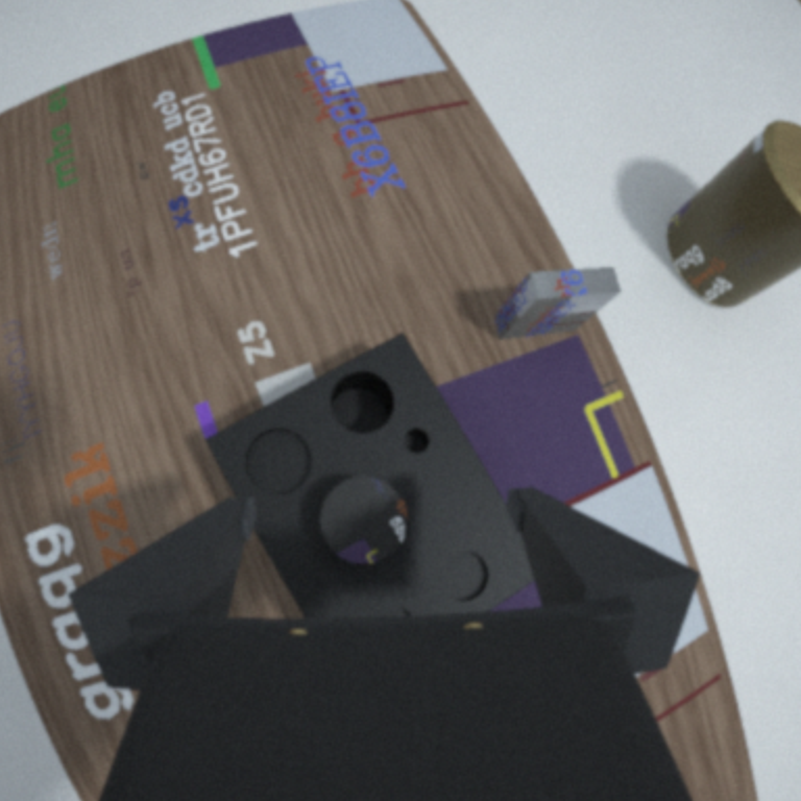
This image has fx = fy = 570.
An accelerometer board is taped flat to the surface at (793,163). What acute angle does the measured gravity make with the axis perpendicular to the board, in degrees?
1°.
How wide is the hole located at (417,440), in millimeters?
11 mm.
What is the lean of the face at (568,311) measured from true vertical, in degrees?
0°.
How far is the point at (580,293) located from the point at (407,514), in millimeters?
124 mm.
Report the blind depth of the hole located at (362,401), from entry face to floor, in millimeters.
30 mm.
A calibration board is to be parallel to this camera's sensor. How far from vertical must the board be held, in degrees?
75°.
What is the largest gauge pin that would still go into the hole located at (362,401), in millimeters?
27 mm.
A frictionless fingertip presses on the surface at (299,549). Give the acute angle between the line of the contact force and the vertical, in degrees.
0°.
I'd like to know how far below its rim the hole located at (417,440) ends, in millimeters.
14 mm.
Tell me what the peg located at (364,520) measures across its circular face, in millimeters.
33 mm.
